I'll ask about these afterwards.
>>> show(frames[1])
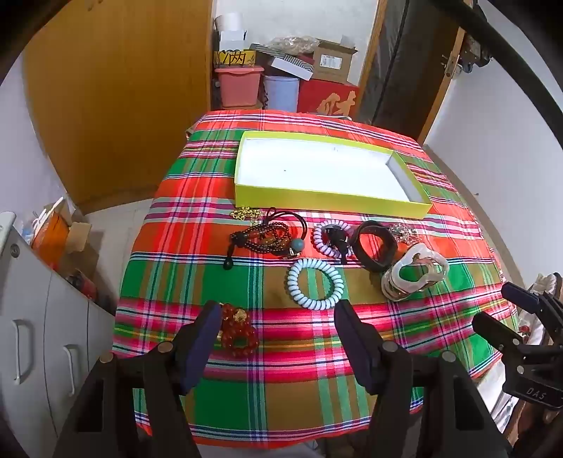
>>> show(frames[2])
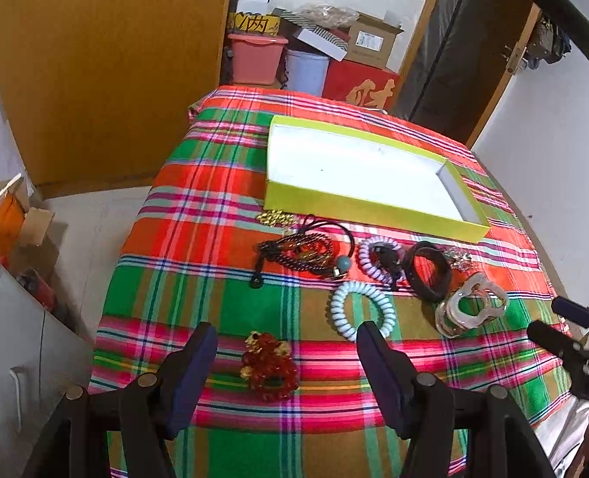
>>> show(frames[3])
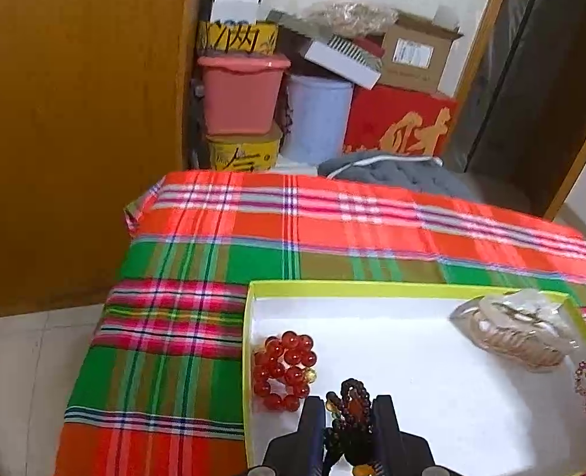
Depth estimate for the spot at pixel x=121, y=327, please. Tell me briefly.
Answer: Maybe 21.7 centimetres.
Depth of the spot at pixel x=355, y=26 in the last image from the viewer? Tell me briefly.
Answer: About 82.5 centimetres.
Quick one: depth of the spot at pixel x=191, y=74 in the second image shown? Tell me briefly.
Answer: It's roughly 62.5 centimetres from the lens.
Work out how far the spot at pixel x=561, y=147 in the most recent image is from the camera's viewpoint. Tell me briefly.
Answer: 151.9 centimetres or so.
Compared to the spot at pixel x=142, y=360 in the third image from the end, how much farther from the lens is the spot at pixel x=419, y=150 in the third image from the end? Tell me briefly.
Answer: My estimate is 38.9 centimetres.
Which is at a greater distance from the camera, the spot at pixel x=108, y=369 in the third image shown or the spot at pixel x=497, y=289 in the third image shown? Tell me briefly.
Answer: The spot at pixel x=497, y=289 in the third image shown, by depth.
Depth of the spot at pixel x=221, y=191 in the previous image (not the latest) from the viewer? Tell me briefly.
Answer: I'd say 25.5 centimetres.
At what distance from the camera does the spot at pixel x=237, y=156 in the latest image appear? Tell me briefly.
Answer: I'd estimate 90.5 centimetres.
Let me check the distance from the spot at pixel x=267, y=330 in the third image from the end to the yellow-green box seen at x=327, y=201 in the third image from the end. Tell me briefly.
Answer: About 16.1 centimetres.
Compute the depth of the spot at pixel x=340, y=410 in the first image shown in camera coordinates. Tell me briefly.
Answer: Its depth is about 13.4 centimetres.
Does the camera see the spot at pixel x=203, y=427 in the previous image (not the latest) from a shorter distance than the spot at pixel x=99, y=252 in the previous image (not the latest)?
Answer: yes
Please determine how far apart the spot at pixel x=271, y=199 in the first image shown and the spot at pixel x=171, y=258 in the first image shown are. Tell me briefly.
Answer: ~12.7 centimetres
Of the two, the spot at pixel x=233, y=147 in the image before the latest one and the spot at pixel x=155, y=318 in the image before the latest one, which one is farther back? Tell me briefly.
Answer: The spot at pixel x=233, y=147 in the image before the latest one, by depth.
